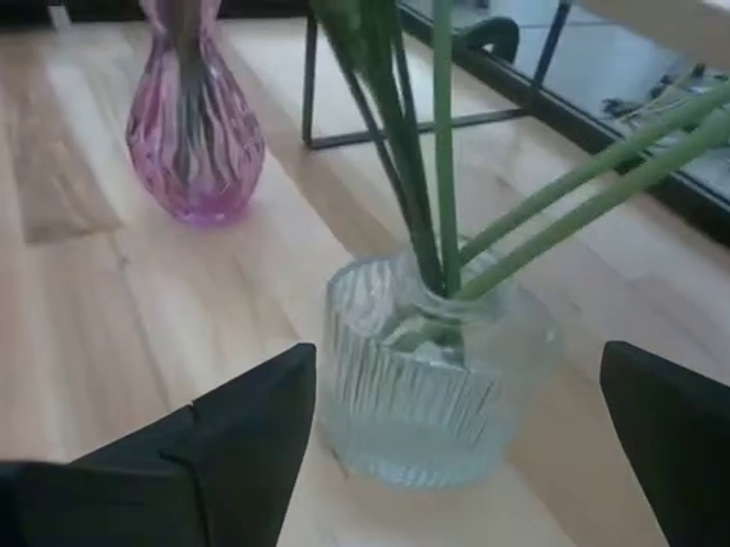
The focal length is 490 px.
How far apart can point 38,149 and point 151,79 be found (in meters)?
0.122

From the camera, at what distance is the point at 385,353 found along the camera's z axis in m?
0.130

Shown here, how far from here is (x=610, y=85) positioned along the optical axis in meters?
2.837

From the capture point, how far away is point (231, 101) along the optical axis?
0.229 meters

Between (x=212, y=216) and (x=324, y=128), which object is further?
(x=324, y=128)

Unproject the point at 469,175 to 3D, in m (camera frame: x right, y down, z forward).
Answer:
(0.070, -0.065, 0.324)

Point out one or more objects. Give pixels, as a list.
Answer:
- clear ribbed vase [420, 373]

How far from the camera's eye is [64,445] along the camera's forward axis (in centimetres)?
17.1

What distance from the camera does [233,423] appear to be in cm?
7.1

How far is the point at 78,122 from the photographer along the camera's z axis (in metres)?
0.321

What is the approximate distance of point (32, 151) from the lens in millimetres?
293

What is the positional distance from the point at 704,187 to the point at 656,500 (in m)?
0.305

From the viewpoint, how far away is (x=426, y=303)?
126mm

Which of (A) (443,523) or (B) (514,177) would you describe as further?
(B) (514,177)

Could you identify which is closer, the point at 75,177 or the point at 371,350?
the point at 371,350

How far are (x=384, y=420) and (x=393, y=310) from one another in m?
0.036

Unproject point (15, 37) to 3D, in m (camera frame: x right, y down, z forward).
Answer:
(-0.264, -0.180, 0.401)

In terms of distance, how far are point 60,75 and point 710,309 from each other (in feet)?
1.457
